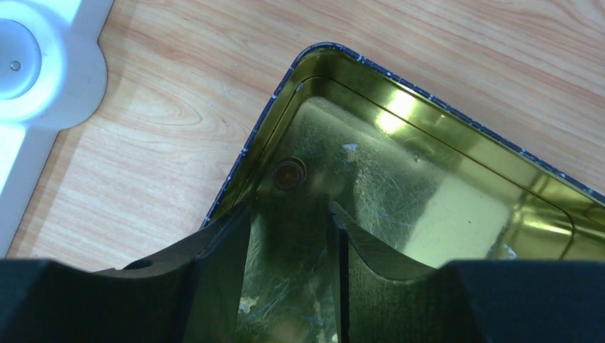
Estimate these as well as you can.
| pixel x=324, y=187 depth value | 0.168 m |
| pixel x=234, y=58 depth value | 0.165 m |
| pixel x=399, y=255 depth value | 0.082 m |
